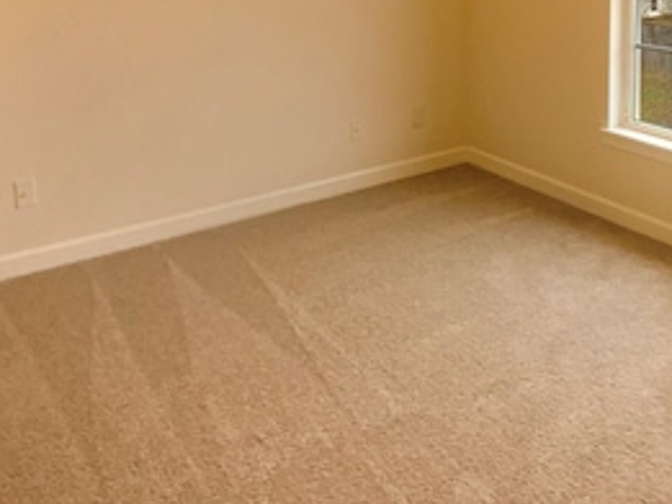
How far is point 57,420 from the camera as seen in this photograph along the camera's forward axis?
2.80 metres

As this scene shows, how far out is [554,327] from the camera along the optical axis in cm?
312

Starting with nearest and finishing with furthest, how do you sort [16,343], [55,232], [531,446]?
[531,446]
[16,343]
[55,232]

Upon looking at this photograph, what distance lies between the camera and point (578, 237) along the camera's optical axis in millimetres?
3927

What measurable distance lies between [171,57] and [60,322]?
4.18 ft

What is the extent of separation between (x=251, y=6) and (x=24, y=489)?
2.45m

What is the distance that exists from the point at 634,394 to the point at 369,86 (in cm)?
246

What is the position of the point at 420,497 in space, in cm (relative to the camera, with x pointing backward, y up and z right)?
(-230, -61, 22)

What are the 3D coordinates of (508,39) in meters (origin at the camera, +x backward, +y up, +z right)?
(-4.54, 1.10, 0.90)

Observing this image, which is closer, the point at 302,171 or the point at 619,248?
the point at 619,248

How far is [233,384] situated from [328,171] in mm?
1927

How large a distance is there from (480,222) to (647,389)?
162 cm

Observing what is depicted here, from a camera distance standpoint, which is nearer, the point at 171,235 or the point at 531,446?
the point at 531,446

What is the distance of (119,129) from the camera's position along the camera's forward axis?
4.01 meters

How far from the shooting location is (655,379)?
2.74 metres

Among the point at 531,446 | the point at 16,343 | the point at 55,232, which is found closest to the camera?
the point at 531,446

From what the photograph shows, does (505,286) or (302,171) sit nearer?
(505,286)

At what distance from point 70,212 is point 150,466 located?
1.75m

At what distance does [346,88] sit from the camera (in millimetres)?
4561

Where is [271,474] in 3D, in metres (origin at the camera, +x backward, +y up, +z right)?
(-2.45, -0.57, -0.15)

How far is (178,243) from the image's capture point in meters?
4.17

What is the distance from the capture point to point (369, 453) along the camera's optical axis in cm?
250

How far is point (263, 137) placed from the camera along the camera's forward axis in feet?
14.4
